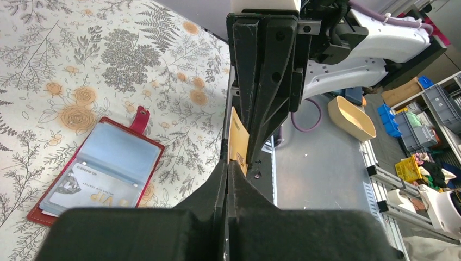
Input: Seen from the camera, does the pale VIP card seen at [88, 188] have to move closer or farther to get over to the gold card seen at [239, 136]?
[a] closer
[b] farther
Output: [a] closer
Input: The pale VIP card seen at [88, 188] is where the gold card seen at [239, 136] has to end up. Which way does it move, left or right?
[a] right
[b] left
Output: [b] left
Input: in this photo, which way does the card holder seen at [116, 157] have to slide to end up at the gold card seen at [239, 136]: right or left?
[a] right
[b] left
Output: [a] right
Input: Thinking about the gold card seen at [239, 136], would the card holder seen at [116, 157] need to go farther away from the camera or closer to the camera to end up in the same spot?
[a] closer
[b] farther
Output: [a] closer
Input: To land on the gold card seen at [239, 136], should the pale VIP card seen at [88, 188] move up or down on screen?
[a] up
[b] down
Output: [a] up
